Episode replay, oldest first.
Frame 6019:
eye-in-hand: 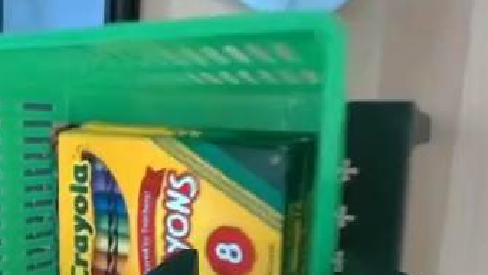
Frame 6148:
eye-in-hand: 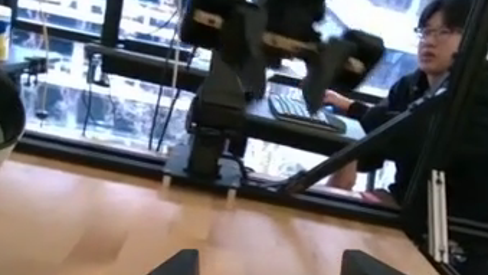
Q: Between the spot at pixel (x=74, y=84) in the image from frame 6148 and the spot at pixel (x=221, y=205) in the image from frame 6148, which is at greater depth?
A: the spot at pixel (x=74, y=84) in the image from frame 6148
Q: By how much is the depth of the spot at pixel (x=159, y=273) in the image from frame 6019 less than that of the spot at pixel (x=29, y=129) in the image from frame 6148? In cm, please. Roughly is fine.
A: 72 cm
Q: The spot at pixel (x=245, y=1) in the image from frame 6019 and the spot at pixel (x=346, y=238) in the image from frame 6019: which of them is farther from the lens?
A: the spot at pixel (x=245, y=1) in the image from frame 6019
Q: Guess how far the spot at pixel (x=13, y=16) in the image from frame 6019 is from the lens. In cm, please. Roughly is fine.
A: approximately 156 cm
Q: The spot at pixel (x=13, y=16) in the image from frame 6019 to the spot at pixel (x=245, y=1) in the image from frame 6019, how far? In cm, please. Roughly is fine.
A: approximately 148 cm
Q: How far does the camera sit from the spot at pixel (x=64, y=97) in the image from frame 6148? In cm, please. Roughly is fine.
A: approximately 293 cm
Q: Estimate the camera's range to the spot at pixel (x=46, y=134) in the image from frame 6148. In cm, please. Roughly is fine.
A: approximately 80 cm
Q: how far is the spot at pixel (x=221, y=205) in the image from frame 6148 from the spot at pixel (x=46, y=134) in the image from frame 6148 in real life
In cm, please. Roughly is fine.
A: approximately 34 cm
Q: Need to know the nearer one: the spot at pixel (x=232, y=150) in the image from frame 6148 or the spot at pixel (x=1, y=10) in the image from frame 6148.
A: the spot at pixel (x=232, y=150) in the image from frame 6148
